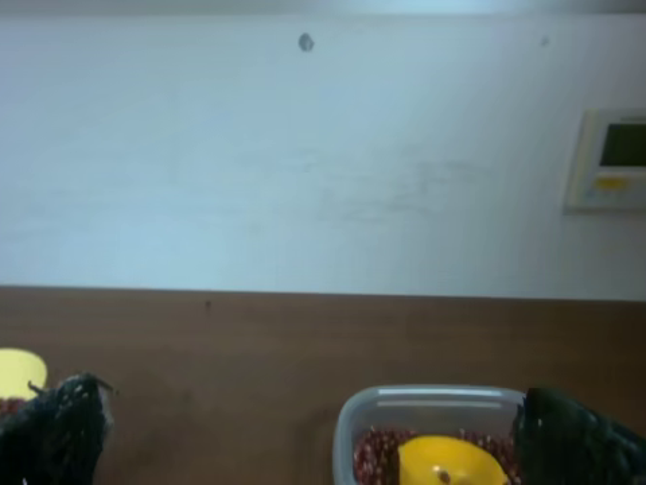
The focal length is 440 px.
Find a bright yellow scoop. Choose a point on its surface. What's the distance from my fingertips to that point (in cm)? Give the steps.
Where the fingertips would meet: pixel (314, 402), depth ≈ 9.5 cm
Bright yellow scoop: pixel (443, 460), depth ≈ 31.1 cm
Ahead = object depth - fingertip depth = 31.1 - 9.5 = 21.6 cm
Right of the fingertips ≈ 9.2 cm
Down from the fingertips ≈ 12.2 cm
Straight-line distance = √(ahead² + right² + down²) = √(21.6² + 9.2² + 12.2²) = 26.5 cm
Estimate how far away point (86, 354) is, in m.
0.500
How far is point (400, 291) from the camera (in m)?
0.636
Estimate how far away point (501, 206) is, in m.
0.583
